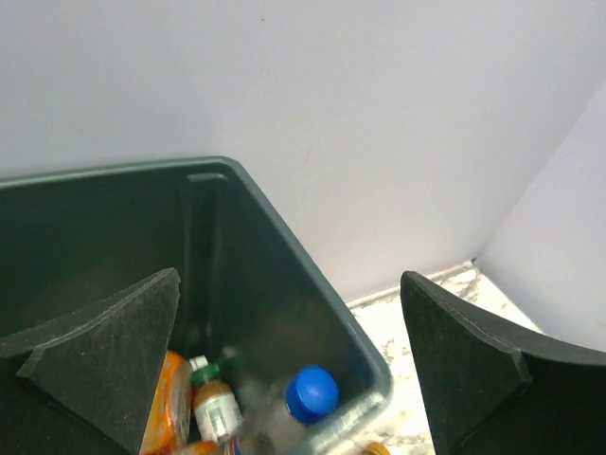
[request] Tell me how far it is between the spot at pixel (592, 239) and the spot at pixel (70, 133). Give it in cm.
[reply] 80.9 centimetres
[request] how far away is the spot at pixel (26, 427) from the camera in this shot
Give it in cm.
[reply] 6.9 centimetres
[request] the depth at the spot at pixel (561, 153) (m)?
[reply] 0.685 metres
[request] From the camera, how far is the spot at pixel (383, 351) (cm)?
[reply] 64.0 centimetres
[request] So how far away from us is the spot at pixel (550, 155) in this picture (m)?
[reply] 0.704 metres
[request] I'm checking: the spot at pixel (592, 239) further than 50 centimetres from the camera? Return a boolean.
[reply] True
